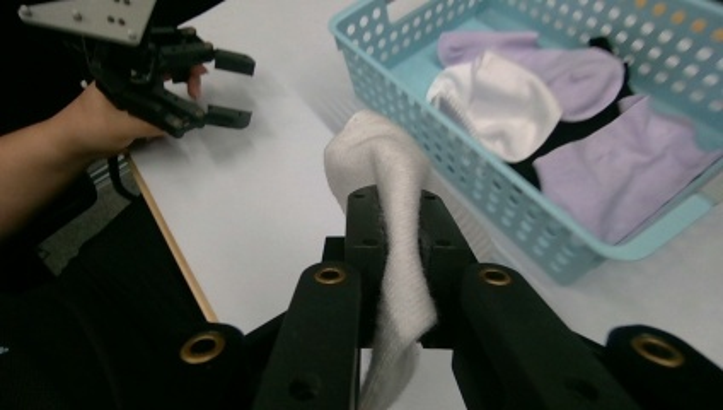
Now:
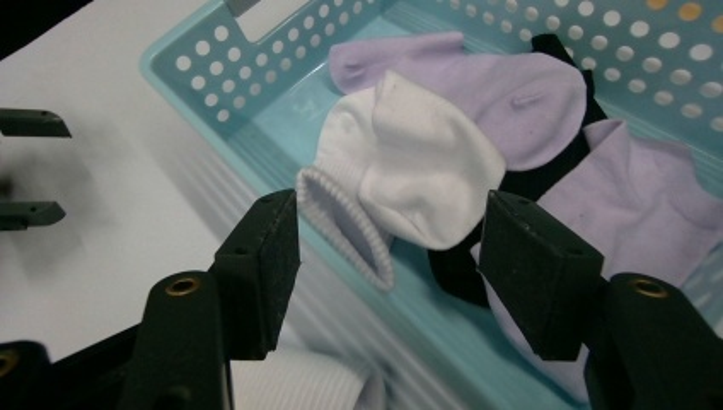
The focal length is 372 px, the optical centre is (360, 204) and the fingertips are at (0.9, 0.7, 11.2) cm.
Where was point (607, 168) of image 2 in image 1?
[632, 126]
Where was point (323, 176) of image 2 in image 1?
[451, 99]
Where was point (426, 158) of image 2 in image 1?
[507, 108]
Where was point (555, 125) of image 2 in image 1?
[598, 93]
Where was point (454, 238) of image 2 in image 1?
[522, 155]
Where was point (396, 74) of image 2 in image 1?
[492, 52]
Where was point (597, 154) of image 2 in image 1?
[625, 116]
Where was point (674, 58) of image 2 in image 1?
[686, 58]
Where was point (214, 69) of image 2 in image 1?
[365, 36]
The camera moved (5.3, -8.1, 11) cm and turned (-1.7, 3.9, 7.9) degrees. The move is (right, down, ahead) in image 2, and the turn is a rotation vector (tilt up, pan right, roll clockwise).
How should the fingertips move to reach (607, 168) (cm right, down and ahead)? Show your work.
In image 1: (632, 126)
Lens distortion: small
With the camera's turn undone = (632, 126) rotated by (1.7, -3.9, -7.9) degrees = (584, 84)
Shift in y = 84 − 168 = -84 px
Pixels from centre = 84 − 204 = -120 px
Depth = (focal length × move down − pixels from centre × move ahead) ÷ shift = (372 × (-8.1) − (-120) × 11) ÷ (-84) = (-3013.2 − (-1320)) ÷ (-84) = -1693.2 ÷ (-84) = 20.2 cm
Right of the camera ≈ 13.6 cm
Down from the camera ≈ -2.0 cm
From the fingertips = (right, down, depth) − fingertips = (13.6, -2.0, 20.2) − (0.9, 0.7, 11.2) = (12.7, -2.7, 9.0) cm
If I closed now, would that point be between the fingertips? no
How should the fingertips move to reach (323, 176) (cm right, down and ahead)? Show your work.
In image 1: (451, 99)
Lens distortion: small
With the camera's turn undone = (451, 99) rotated by (1.7, -3.9, -7.9) degrees = (409, 79)
Shift in y = 79 − 176 = -97 px
Pixels from centre = 79 − 204 = -125 px
Depth = (focal length × move down − pixels from centre × move ahead) ÷ shift = (372 × (-8.1) − (-125) × 11) ÷ (-97) = (-3013.2 − (-1375)) ÷ (-97) = -1638.2 ÷ (-97) = 16.9 cm
Right of the camera = (x − centre x) × depth ÷ focal length = (323 − 360) × 16.9 ÷ 372 = -1.7 cm
Down from the camera = (y − centre y) × depth ÷ focal length = (176 − 204) × 16.9 ÷ 372 = -1.3 cm
From the fingertips = (right, down, depth) − fingertips = (-1.7, -1.3, 16.9) − (0.9, 0.7, 11.2) = (-2.6, -2.0, 5.7) cm
If I closed now, would that point be between the fingertips? no
